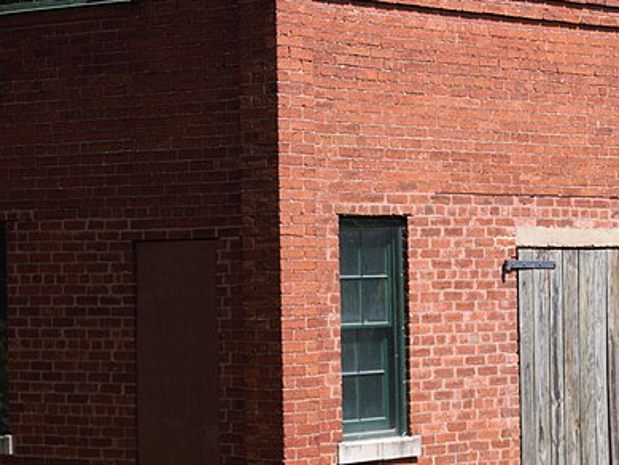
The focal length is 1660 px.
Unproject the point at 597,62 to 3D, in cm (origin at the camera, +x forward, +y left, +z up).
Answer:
(1407, -246, 145)

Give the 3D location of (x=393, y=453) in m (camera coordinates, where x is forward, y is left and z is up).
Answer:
(12.62, -0.64, -1.67)

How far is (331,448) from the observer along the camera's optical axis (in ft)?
40.4

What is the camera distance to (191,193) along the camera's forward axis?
41.6 ft

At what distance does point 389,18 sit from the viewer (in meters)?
12.8

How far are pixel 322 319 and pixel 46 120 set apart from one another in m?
2.96

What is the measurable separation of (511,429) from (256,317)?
257cm

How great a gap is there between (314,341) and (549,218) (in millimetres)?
2642

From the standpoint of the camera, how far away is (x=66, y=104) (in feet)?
44.0

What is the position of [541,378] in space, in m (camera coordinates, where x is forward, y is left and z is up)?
(13.59, -1.91, -1.20)

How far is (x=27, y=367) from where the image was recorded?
13581mm

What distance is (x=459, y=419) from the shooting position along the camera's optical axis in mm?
13098

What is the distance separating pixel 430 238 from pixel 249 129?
1.76 m

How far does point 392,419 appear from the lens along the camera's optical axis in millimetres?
12877

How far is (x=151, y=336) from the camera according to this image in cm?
1297

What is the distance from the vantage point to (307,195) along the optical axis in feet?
40.1

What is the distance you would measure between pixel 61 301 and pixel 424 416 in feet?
9.99

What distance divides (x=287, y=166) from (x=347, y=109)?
0.78m
